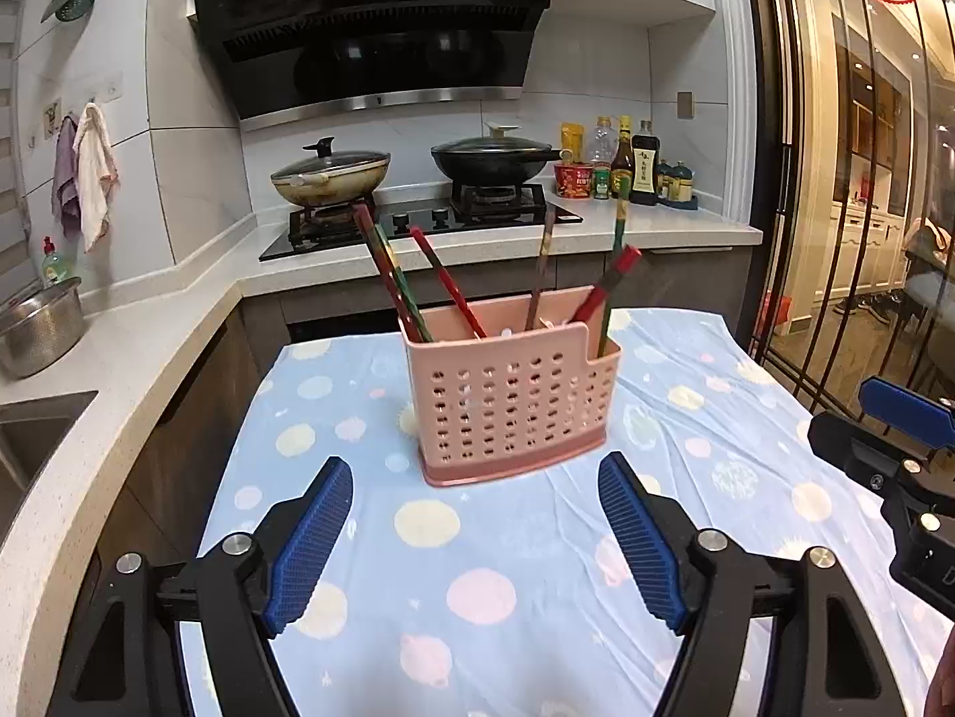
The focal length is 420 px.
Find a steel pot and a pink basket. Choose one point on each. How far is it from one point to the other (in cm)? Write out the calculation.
Steel pot: at (327, 179), depth ≈ 86.1 cm
Pink basket: at (514, 404), depth ≈ 32.9 cm
Offset across the image ≈ 56.8 cm
Depth offset = 86.1 − 32.9 = 53.2 cm
Straight-line distance = √(offset across the image² + depth offset²) = √(56.8² + 53.2²) = 77.8 cm
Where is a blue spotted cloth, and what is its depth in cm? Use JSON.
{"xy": [477, 638], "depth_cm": 23.1}
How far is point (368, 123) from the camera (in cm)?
114.1
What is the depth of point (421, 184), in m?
1.28
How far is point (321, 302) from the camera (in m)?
0.81
